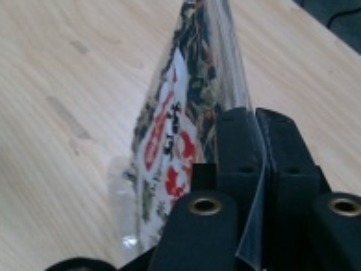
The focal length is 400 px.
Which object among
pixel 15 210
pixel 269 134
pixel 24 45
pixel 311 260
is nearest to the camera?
pixel 311 260

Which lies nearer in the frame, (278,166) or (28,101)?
(278,166)

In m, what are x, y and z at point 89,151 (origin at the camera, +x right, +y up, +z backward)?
(-0.084, -0.015, -0.387)

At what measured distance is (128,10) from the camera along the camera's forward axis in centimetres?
48.4

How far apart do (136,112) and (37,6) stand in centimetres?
18.0

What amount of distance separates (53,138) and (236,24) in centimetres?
25.5

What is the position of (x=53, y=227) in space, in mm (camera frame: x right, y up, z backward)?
(-106, -76, -348)

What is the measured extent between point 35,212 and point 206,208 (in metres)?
0.31

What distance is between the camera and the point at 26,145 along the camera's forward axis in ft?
1.26

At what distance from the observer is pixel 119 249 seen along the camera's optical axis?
343 millimetres

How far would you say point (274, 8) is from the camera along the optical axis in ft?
1.69

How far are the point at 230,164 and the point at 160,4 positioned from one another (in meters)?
0.44

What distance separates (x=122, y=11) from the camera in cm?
48.2

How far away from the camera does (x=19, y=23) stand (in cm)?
45.5

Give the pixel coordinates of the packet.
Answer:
(189, 106)

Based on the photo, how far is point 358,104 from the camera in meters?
0.45

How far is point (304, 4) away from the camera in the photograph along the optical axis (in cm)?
146.3

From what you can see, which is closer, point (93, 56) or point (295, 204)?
point (295, 204)
